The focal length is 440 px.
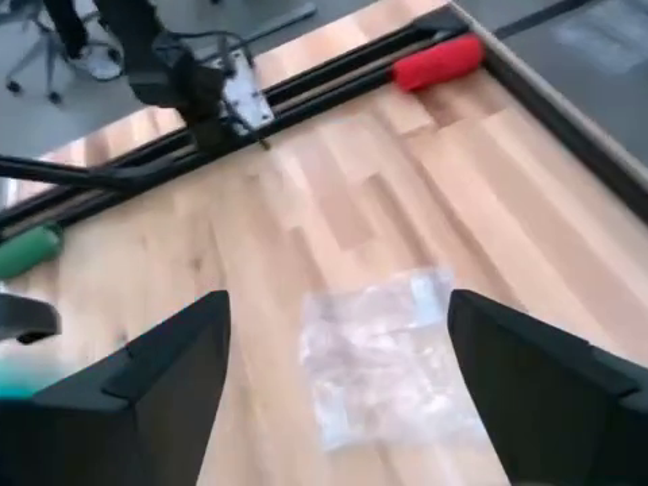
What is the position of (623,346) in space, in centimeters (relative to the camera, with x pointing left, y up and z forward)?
(-25.0, -8.6, 37.5)

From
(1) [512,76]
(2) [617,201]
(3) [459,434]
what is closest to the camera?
(3) [459,434]

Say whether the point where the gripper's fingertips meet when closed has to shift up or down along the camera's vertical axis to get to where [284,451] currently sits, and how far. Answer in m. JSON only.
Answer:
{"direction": "down", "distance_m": 0.171}

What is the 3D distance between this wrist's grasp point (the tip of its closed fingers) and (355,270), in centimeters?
36.0

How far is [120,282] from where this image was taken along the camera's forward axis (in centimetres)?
53.3

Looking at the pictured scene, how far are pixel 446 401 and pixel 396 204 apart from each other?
0.216m

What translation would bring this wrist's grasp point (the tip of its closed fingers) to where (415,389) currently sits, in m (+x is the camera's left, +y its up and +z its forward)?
(-0.076, -0.113, 0.284)

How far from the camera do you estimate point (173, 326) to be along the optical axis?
82 millimetres

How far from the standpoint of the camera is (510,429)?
86mm

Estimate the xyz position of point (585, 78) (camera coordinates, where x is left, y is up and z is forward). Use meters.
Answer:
(-0.884, 0.557, 1.508)

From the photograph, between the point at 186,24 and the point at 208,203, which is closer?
the point at 208,203

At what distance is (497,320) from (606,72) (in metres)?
1.786

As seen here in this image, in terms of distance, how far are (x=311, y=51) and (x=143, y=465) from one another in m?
0.694

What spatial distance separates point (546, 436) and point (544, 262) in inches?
15.41

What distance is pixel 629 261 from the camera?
1.340ft

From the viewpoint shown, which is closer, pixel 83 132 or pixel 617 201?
pixel 617 201

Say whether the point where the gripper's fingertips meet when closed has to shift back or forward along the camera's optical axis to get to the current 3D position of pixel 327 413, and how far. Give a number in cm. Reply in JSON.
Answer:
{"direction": "forward", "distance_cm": 29.0}

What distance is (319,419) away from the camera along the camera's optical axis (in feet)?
1.308

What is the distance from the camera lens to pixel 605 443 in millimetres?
63

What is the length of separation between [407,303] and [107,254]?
39.3 centimetres

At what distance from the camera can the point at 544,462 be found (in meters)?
0.076

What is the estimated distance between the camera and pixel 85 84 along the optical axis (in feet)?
7.494

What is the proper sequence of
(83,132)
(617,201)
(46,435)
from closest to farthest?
1. (46,435)
2. (617,201)
3. (83,132)

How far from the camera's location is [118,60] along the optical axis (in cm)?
232.1

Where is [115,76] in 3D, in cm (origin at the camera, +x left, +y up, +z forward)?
(111.3, 89.0, 224.3)

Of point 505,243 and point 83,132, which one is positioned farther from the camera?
point 83,132

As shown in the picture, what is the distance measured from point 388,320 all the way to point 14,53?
3264mm
